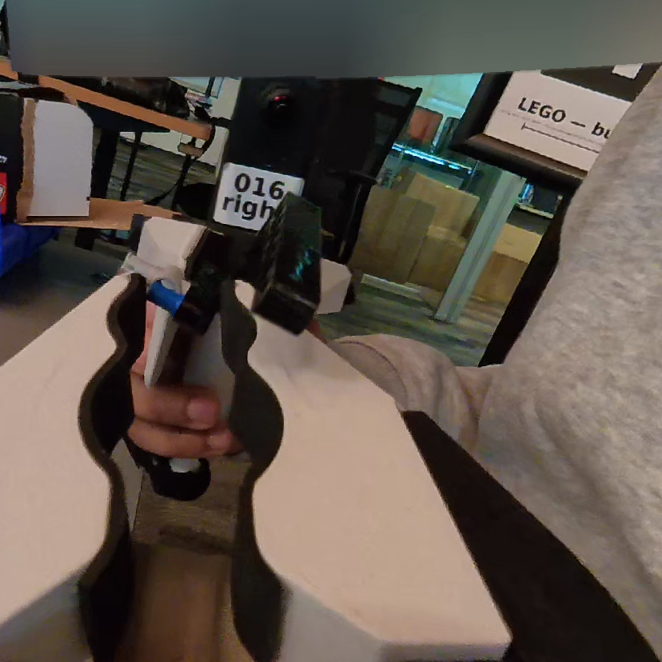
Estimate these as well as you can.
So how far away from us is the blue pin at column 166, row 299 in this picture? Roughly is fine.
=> around 16 cm
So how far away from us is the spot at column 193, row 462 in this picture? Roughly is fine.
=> around 28 cm
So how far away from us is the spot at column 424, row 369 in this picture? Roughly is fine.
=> around 36 cm
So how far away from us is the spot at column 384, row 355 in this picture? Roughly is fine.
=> around 36 cm
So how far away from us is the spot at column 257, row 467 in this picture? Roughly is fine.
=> around 11 cm
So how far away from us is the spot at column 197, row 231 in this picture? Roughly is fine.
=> around 18 cm
